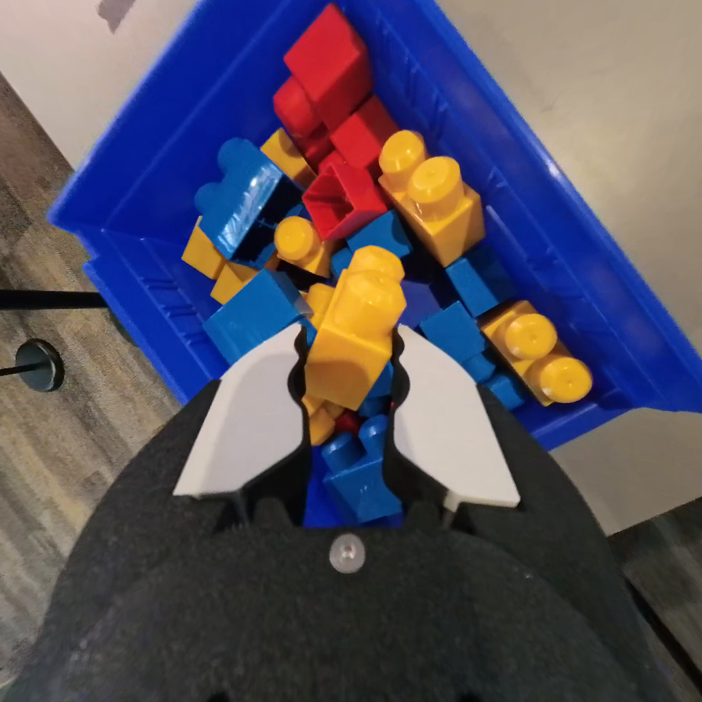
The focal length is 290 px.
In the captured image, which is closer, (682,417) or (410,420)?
(410,420)

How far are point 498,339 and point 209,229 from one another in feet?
0.656

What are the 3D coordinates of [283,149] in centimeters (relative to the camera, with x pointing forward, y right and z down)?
(20.3, -4.6, -13.9)

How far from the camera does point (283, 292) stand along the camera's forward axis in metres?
0.188

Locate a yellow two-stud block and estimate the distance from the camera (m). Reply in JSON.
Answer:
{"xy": [357, 315], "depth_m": 0.114}

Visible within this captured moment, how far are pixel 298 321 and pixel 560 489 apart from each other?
0.160 meters

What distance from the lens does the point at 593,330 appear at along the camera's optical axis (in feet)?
0.509

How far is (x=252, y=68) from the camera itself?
0.166 meters

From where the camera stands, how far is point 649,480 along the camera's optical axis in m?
0.218

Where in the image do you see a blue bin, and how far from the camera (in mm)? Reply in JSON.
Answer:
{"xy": [152, 159], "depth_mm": 177}

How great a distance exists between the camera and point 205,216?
7.59 inches

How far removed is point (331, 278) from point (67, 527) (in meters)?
2.104

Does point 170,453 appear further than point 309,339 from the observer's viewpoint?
No

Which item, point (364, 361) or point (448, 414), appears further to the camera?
point (364, 361)

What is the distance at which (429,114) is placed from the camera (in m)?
0.158

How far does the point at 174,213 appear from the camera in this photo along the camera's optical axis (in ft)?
0.712

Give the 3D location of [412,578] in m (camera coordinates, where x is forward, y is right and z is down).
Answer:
(0.047, 0.010, 0.036)

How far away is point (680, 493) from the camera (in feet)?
0.704

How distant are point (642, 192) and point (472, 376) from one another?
0.536ft
